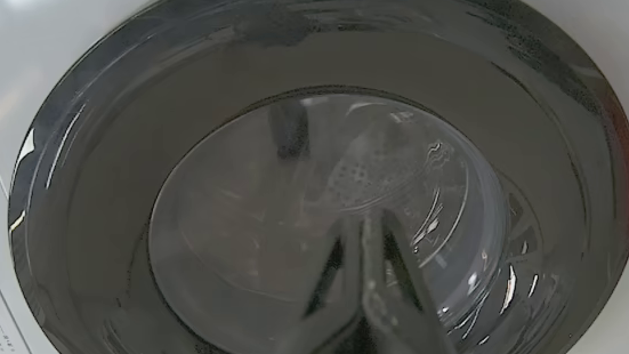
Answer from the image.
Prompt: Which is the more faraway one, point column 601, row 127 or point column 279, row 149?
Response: point column 279, row 149

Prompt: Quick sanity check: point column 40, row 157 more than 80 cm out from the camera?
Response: No

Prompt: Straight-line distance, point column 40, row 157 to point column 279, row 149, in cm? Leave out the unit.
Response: 16

